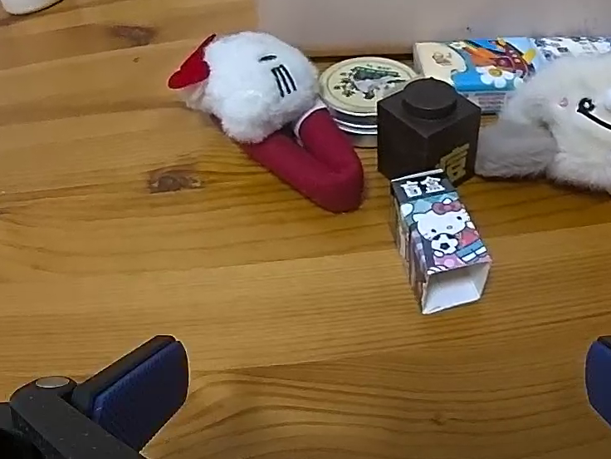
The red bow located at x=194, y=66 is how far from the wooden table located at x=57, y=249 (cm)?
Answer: My estimate is 10.7 centimetres.
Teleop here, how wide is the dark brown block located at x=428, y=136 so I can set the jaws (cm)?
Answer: I'd say 4.4 centimetres.
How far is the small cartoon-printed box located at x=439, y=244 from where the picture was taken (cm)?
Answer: Somewhere near 22.3 centimetres.
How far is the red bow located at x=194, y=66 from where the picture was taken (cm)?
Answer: It's roughly 28.0 centimetres from the lens.
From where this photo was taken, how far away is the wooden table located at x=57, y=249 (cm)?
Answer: I'd say 25.3 centimetres.
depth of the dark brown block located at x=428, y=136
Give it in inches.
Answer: 9.7 inches.
